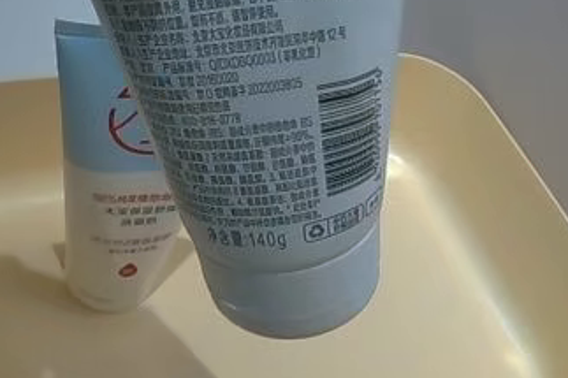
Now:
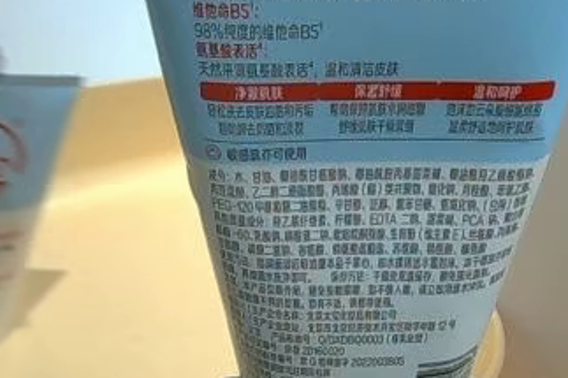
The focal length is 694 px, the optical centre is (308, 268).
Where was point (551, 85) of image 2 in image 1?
moved
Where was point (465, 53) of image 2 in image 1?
out of view
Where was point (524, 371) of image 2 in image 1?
out of view
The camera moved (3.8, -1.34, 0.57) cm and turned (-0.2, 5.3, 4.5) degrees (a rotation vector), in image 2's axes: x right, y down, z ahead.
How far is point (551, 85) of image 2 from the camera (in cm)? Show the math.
Match in image 1: it moved, so can't triangulate
Estimated depth ≈ 9.4 cm
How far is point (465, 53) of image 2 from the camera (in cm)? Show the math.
Match in image 1: out of view, so can't triangulate
Estimated depth ≈ 8.9 cm
